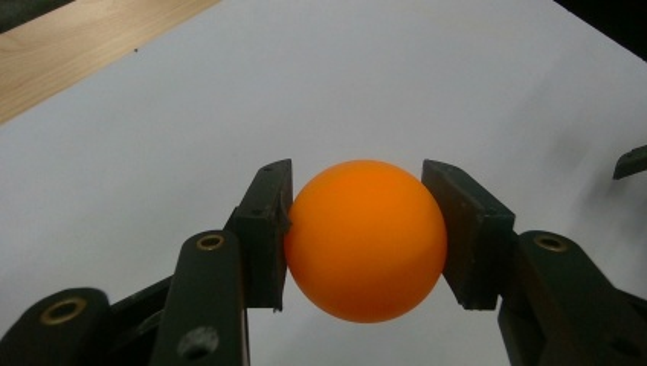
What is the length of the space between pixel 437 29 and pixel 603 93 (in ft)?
0.598

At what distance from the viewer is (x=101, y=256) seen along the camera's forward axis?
219 millimetres

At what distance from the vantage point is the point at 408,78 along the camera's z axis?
310mm

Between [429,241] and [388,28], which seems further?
[388,28]

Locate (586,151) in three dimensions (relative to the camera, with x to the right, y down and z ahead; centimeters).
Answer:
(24.7, -3.0, 30.8)

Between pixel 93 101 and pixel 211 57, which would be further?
pixel 211 57

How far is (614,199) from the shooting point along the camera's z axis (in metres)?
0.294

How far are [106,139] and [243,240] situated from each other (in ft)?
0.751

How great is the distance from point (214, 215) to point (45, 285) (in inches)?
4.36

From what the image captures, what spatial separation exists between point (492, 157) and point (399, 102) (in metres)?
0.096

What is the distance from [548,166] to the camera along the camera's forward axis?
0.297m

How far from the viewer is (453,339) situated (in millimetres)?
231

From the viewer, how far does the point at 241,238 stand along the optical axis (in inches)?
3.06

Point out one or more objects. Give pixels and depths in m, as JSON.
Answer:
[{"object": "ball", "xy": [365, 240], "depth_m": 0.079}]

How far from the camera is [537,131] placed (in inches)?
12.17

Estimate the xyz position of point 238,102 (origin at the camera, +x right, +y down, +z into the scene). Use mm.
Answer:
(-71, -67, 275)

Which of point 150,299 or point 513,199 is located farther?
point 513,199

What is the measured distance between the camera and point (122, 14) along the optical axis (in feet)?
1.038
